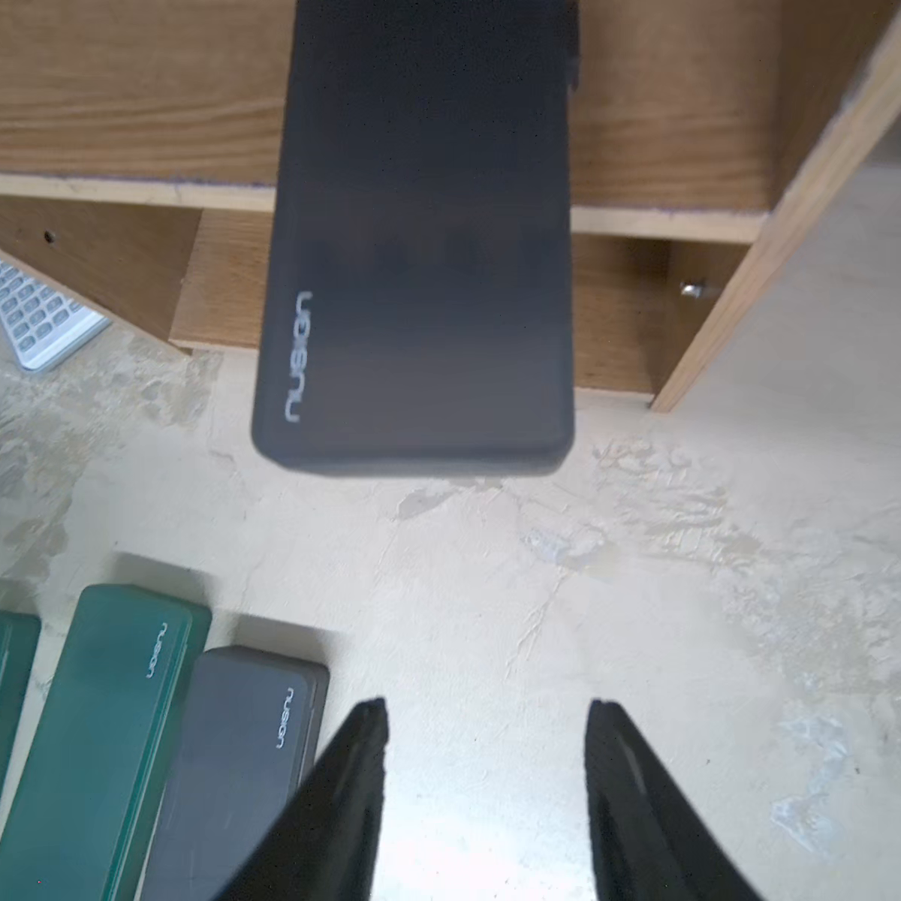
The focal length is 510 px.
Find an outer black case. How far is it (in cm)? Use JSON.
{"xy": [415, 361], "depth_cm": 10.5}
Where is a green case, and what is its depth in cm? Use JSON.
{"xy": [90, 786], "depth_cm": 27.4}
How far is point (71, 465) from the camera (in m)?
0.345
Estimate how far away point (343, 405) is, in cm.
10.5
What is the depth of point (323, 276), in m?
0.111
